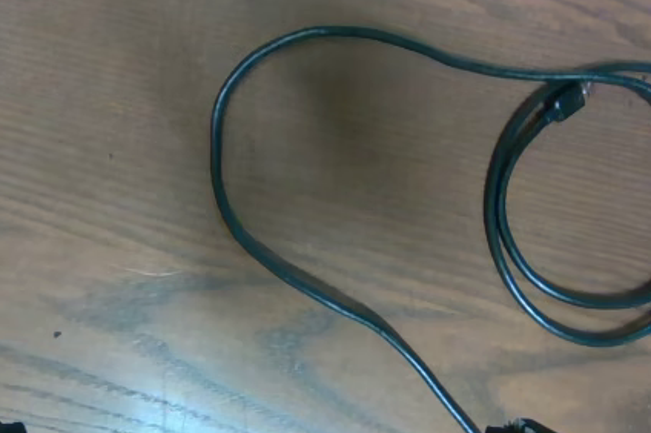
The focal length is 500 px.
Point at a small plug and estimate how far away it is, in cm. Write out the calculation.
Pixel: (567, 100)
Opposite edges: (546, 115), (584, 88)
Apparent size = √((584 − 546)² + (115 − 88)²) = 47 px
Physical size ≈ 2.8 cm
Depth = focal length × physical size ÷ apparent size = 500 × 2.8 ÷ 47 = 29.8 cm
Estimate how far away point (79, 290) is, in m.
0.277
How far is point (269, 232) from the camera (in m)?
0.283
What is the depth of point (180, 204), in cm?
28.3
